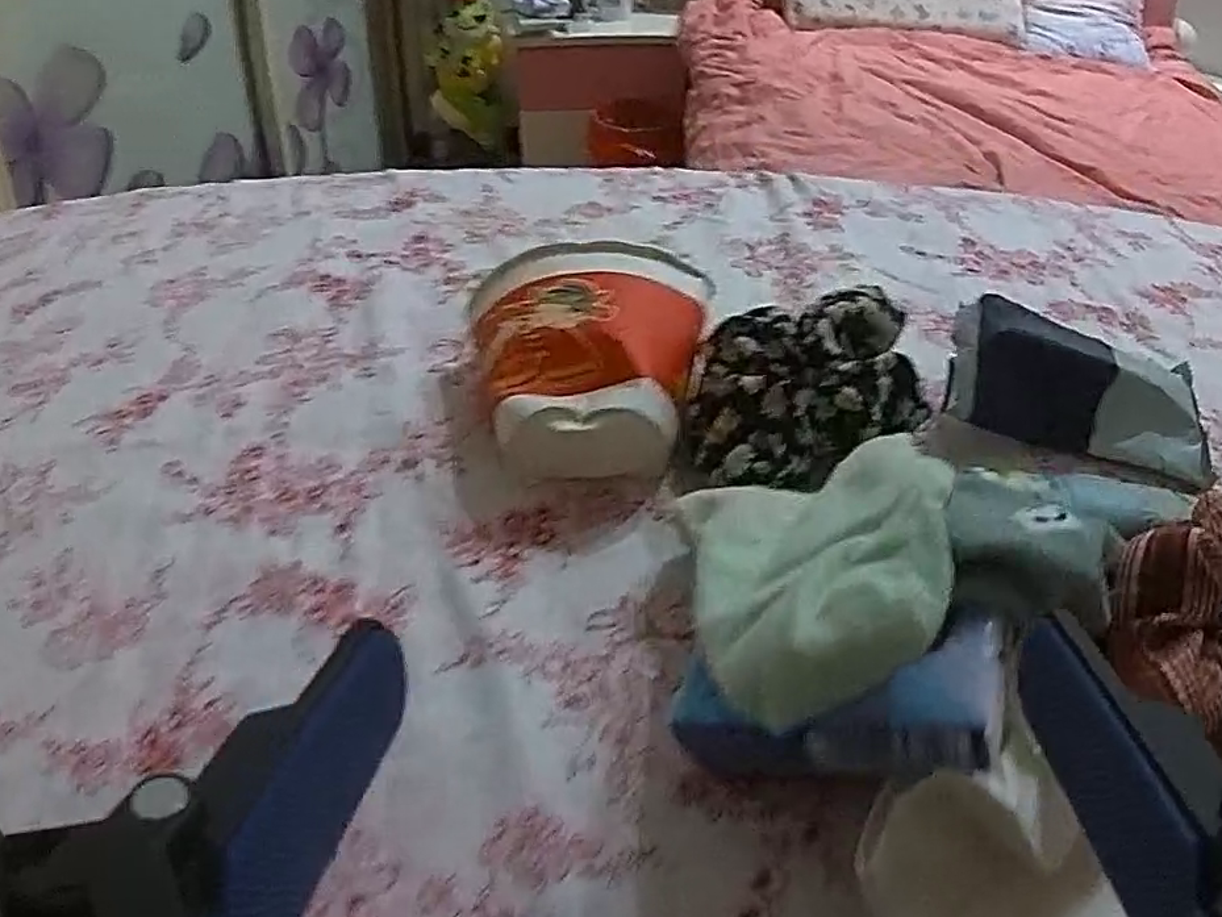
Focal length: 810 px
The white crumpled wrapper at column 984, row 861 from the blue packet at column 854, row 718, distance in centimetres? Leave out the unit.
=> 4.4
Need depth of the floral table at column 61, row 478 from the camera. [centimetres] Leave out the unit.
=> 23.9
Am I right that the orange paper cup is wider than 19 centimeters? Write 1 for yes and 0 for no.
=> 0
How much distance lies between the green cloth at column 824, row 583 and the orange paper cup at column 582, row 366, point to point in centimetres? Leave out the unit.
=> 12.9
